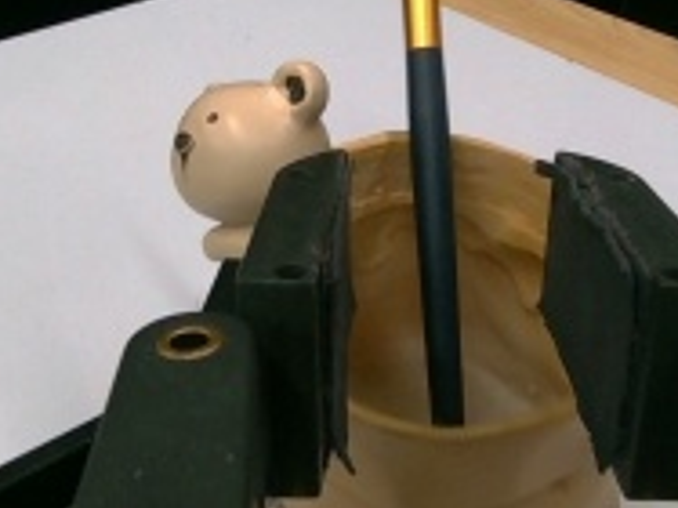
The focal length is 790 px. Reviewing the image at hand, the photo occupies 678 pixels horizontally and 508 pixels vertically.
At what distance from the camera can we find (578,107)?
32.1 cm

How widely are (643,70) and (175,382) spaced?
1.234 ft

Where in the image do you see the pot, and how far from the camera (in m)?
[469, 480], 0.111 m

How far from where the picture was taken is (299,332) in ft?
0.233

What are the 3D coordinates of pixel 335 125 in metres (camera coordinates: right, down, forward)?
(-0.001, -0.053, 0.322)

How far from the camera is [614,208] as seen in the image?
0.284ft

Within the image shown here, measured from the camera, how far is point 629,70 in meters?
0.384

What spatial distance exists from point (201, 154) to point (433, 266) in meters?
0.041

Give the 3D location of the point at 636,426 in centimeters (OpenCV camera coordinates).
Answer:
(2.9, 1.7, 7.8)

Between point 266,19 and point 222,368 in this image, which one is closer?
point 222,368

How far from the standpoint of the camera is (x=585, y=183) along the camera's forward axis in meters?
0.093

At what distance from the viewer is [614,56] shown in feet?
1.301

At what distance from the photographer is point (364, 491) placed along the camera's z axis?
11.8 cm

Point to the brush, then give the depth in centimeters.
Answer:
(426, 139), 10.7 centimeters

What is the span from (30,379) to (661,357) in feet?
0.620

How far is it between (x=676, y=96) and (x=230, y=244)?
300 millimetres

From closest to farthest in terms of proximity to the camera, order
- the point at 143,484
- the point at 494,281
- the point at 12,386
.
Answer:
the point at 143,484
the point at 494,281
the point at 12,386

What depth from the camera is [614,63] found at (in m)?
0.389

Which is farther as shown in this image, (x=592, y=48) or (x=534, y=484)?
(x=592, y=48)
